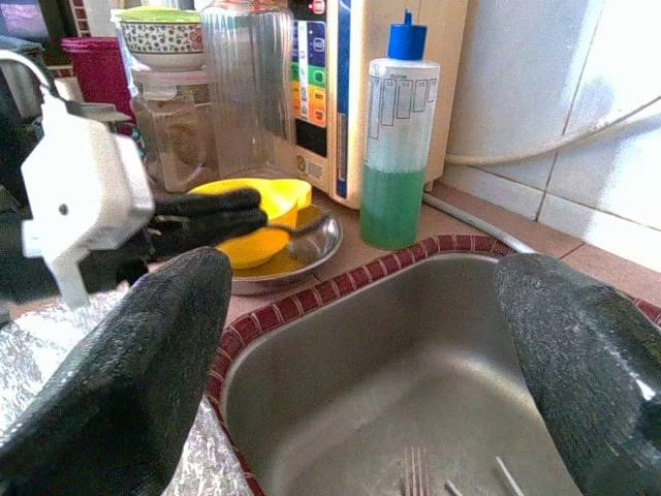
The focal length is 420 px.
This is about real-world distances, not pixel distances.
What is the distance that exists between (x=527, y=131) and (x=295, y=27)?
27.1 cm

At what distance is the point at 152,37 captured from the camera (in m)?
0.443

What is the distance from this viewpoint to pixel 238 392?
12.02 inches

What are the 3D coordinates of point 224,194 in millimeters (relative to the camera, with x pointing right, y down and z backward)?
(-66, -30, -259)

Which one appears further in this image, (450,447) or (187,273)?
(450,447)

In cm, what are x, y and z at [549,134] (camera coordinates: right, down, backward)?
(22.8, -11.2, -43.1)

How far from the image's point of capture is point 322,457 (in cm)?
38.5

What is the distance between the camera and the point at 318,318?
357 millimetres

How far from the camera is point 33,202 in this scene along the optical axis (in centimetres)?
17.2

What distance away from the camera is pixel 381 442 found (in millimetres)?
400

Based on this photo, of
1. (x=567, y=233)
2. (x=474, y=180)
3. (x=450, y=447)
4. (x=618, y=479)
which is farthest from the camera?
(x=474, y=180)

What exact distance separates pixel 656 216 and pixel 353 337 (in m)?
0.298

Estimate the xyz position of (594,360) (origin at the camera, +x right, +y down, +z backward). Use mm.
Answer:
(42, 19, -66)

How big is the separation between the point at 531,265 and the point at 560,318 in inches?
0.69

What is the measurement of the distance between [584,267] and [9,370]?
0.462 metres

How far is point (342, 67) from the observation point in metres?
0.390

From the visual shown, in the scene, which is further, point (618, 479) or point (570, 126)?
point (570, 126)

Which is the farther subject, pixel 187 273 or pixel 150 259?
pixel 150 259

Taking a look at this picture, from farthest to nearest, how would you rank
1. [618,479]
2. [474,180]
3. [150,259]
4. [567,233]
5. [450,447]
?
[474,180]
[567,233]
[450,447]
[150,259]
[618,479]

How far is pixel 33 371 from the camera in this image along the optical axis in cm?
25.6

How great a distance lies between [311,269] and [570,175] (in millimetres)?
288

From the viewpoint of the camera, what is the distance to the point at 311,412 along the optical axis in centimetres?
39.9

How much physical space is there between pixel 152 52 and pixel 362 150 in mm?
258
